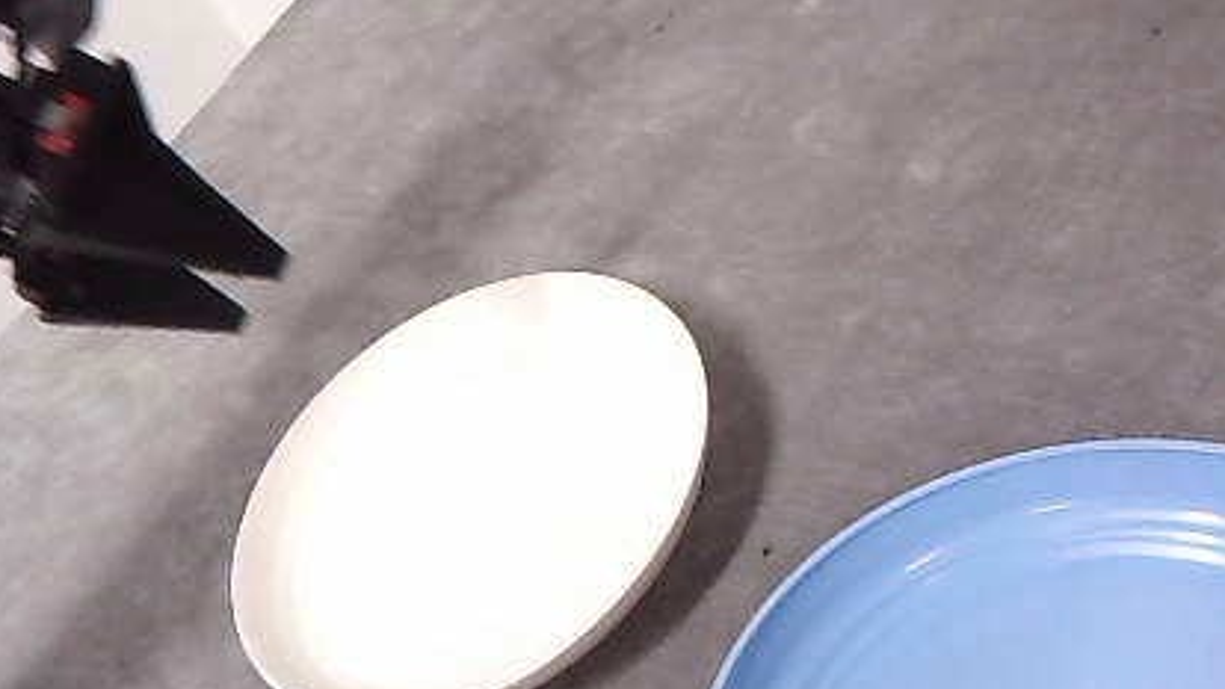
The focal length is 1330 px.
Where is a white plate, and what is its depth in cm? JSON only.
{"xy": [483, 489], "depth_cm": 50.6}
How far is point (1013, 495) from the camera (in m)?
0.377
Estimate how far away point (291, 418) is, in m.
0.619
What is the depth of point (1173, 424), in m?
0.386
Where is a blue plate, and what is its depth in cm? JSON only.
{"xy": [1114, 613], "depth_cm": 35.7}
